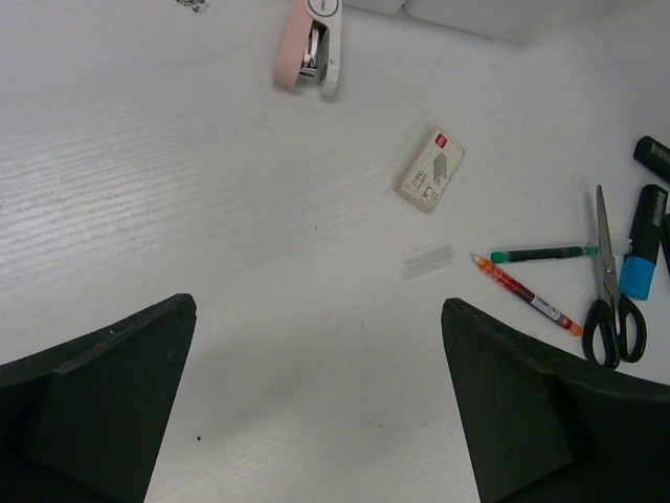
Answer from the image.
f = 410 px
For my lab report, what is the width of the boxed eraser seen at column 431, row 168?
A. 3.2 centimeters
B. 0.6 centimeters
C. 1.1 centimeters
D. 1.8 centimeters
A.
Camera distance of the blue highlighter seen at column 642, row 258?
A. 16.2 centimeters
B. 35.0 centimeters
B.
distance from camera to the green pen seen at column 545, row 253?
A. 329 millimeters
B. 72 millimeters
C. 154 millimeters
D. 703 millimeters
A.
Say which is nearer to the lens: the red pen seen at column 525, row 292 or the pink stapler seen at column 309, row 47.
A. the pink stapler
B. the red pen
A.
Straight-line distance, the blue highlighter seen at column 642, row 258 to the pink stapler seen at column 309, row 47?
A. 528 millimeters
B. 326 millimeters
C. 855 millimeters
B.
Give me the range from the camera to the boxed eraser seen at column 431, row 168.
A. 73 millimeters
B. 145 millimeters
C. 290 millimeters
C.
